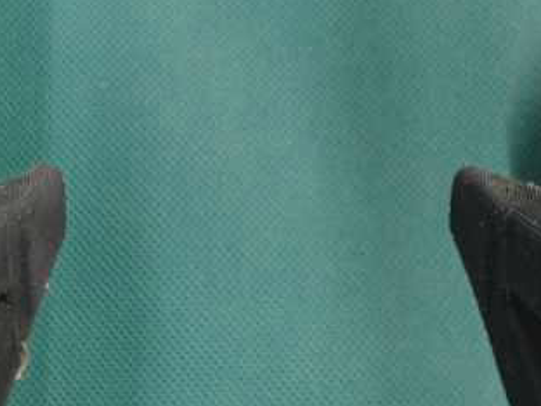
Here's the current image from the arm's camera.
> Straight-line distance, pixel (x=2, y=59) to pixel (x=103, y=117), in millimetres?
Approx. 26 mm.
> How far is pixel (x=68, y=235) from where the picture was taken, in millimetres?
Approx. 236 mm.
> How far from the camera would you say pixel (x=210, y=361) is, in millimetres?
Approx. 233 mm.
> Is the camera more than 100 mm away from pixel (x=103, y=117)?
Yes.
> Compute the depth of pixel (x=422, y=363) in camera coordinates. Measure in millimetres.
Approx. 235 mm.
> Tell me the distance from the camera to pixel (x=531, y=130). Measure in millimetres.
Approx. 243 mm.
> For this image, determine the depth of pixel (x=2, y=177). Measure in millimetres.
Approx. 237 mm.
> Give me the depth of pixel (x=2, y=59). Measure in millimetres.
Approx. 241 mm.
